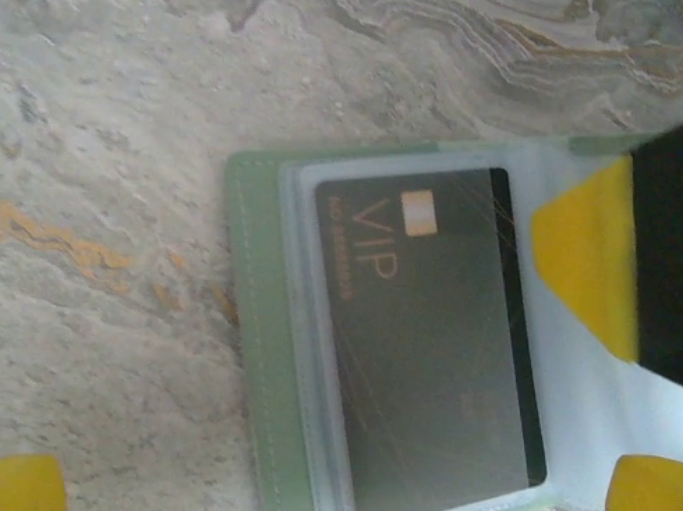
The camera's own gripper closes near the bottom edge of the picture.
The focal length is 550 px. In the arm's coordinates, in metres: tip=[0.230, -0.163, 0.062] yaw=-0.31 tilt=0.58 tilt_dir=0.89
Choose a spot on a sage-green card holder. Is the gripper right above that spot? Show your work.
Sage-green card holder: at (430, 397)
Where the gripper would land: (295, 439)
Error right in the image ≈ 0.033 m
Error up in the image ≈ 0.009 m
Image right, in the arm's axes = (cos(yaw), sin(yaw)) = (cos(-0.31), sin(-0.31)) = (0.952, -0.305)
Image up, in the arm's axes = (-sin(yaw), cos(yaw)) = (0.305, 0.952)
Move = error right · image right + error up · image up = 0.033 · (0.952, -0.305) + 0.009 · (0.305, 0.952) = (0.034, -0.001) m
Target = tip + move = (0.230, -0.163) + (0.034, -0.001) = (0.264, -0.164) m
Length of the move = √(0.034² + (-0.001)²) = 0.034 m
Lined up (within 0.02 m)? 0.034 ≥ 0.02, so no
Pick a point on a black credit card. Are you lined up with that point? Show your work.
Black credit card: at (421, 262)
Where the gripper would land: (295, 439)
Error right in the image ≈ 0.030 m
Error up in the image ≈ 0.043 m
Image right, in the arm's axes = (cos(yaw), sin(yaw)) = (cos(-0.31), sin(-0.31)) = (0.952, -0.305)
Image up, in the arm's axes = (-sin(yaw), cos(yaw)) = (0.305, 0.952)
Move = error right · image right + error up · image up = 0.030 · (0.952, -0.305) + 0.043 · (0.305, 0.952) = (0.042, 0.032) m
Target = tip + move = (0.230, -0.163) + (0.042, 0.032) = (0.272, -0.131) m
Length of the move = √(0.042² + 0.032²) = 0.053 m
Lined up (within 0.02 m)? 0.053 ≥ 0.02, so no
